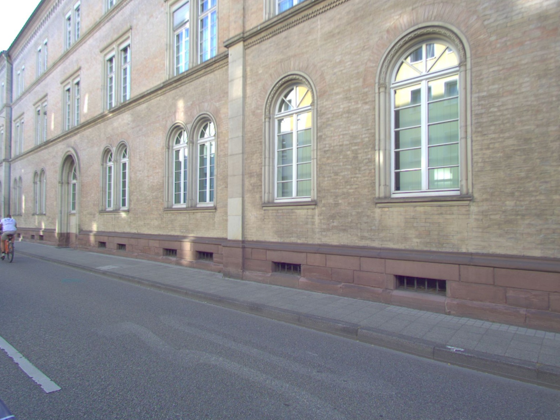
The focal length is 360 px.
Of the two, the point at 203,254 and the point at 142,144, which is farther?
the point at 142,144

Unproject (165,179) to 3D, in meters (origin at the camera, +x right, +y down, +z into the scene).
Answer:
(-3.84, -0.98, 11.83)

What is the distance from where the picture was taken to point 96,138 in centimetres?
1577

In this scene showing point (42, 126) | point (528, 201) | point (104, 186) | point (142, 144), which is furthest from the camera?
point (42, 126)

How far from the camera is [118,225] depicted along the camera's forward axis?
14094 millimetres

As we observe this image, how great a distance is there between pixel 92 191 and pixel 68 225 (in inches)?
178

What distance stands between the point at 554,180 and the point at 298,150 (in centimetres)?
465

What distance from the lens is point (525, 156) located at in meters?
5.15

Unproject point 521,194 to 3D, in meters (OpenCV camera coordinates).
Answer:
(3.35, -0.20, 5.16)

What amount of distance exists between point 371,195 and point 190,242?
5997mm

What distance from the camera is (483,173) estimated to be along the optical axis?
547 centimetres

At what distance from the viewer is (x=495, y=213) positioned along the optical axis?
5389mm

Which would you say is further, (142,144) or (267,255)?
(142,144)

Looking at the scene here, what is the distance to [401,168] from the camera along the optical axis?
651 centimetres

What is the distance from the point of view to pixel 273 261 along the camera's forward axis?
8.07 m

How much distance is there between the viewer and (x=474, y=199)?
5.53m

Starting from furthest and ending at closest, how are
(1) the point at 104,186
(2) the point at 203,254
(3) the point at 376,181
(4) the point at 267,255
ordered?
(1) the point at 104,186
(2) the point at 203,254
(4) the point at 267,255
(3) the point at 376,181

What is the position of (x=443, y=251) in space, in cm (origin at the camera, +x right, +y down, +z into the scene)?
(259, 64, 584)

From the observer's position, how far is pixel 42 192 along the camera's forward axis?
21.6 metres

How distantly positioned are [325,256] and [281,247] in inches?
46.3

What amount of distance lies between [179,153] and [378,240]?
8.04 m

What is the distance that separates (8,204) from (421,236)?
3094 centimetres

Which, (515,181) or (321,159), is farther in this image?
(321,159)
